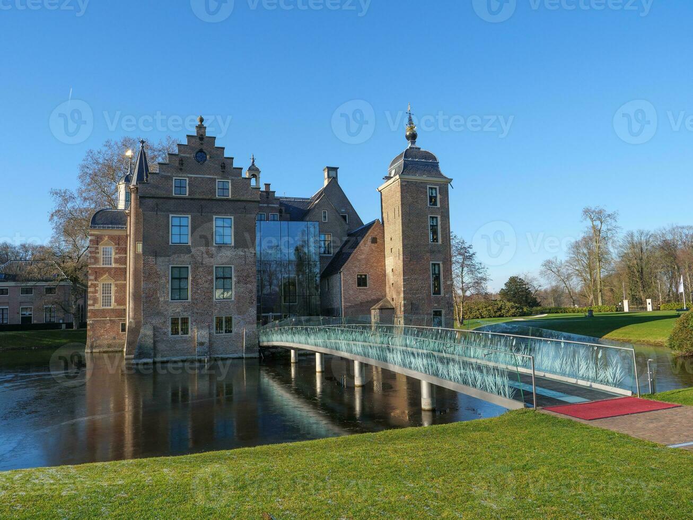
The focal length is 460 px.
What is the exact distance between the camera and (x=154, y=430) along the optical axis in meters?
13.9

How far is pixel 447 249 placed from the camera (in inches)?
1259

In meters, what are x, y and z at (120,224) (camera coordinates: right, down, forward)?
(-17.95, -2.84, 36.72)

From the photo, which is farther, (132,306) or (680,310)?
(680,310)

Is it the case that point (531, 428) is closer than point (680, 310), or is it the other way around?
point (531, 428)

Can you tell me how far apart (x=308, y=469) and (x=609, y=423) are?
5626 mm

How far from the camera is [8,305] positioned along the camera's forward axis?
52094mm

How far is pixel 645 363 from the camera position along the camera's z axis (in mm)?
19547

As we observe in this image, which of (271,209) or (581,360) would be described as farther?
(271,209)

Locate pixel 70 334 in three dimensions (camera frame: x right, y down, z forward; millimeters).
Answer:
(-25132, 6742, 42125)

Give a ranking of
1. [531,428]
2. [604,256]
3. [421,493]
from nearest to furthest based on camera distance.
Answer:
1. [421,493]
2. [531,428]
3. [604,256]

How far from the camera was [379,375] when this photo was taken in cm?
2388

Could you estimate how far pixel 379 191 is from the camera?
34000 mm

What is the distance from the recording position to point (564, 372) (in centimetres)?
1211

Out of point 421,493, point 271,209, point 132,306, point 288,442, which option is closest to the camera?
point 421,493

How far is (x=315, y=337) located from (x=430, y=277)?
39.4 feet

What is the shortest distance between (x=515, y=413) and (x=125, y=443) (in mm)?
10008

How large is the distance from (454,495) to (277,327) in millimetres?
22982

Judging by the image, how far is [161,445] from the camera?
1220 centimetres

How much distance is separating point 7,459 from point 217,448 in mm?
4952

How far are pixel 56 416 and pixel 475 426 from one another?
14.0 metres

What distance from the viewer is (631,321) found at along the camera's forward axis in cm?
3562

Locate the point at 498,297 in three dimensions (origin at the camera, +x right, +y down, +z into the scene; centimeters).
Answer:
(2111, 526, 6412)
